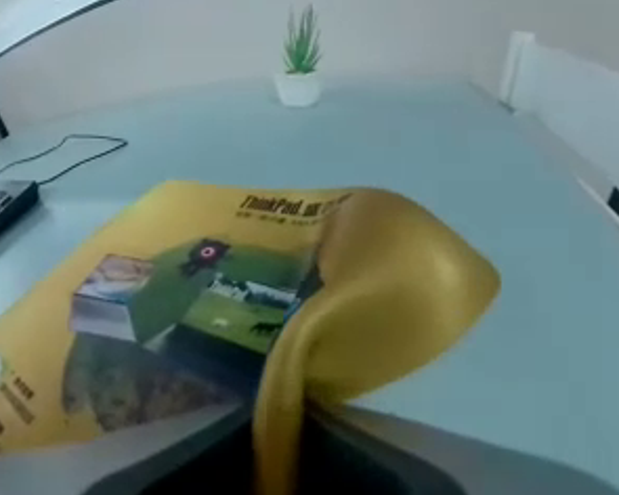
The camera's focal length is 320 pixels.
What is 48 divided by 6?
48 divided by 6 is 8.
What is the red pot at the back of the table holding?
The pot is actually white, and it holds a small green spiky plant.
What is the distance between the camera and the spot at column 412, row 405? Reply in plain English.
The estimated depth of the spot at column 412, row 405 from the camera is 0.125 meters.
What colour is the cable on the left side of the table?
The cable is black.
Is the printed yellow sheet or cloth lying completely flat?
No, its right side is bunched up and folded over.
